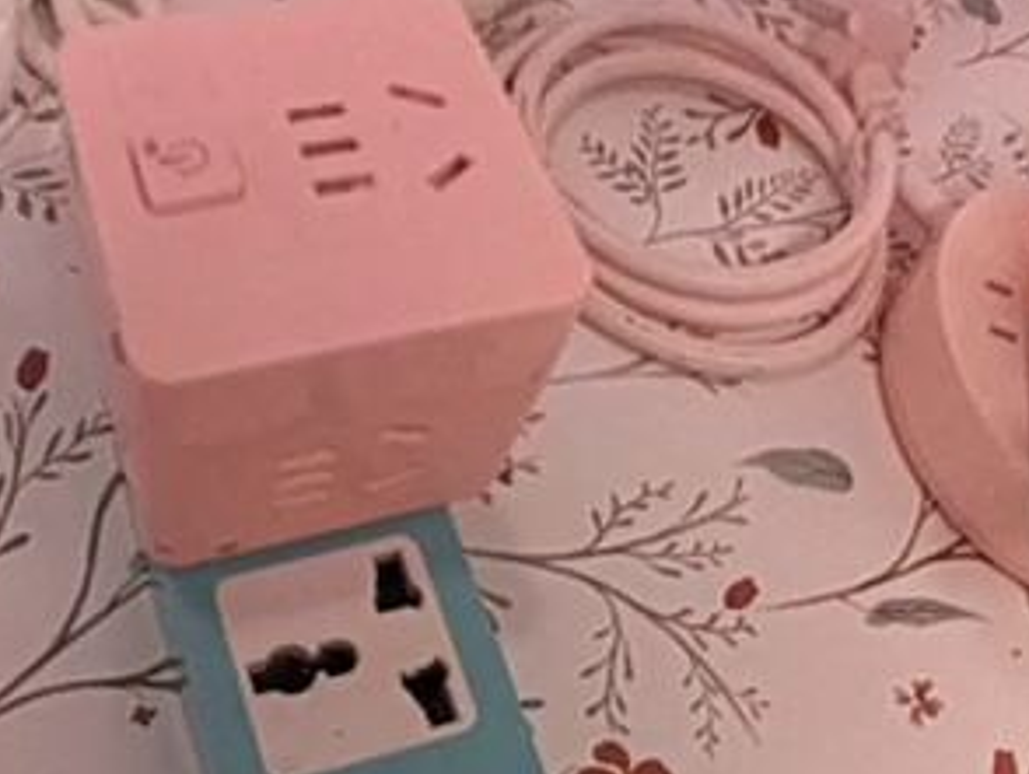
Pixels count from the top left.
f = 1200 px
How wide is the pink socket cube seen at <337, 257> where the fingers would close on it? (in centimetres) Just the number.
5.9
